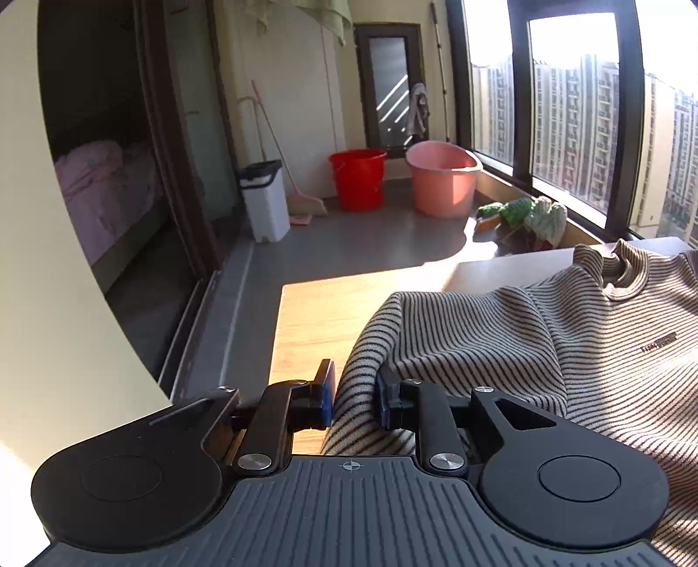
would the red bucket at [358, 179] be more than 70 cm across No
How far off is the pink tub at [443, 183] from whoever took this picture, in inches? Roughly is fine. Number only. 61
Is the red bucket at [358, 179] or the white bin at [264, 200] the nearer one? white bin
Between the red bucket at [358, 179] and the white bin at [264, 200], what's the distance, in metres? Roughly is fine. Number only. 0.55
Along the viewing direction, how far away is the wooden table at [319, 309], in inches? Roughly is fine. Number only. 11
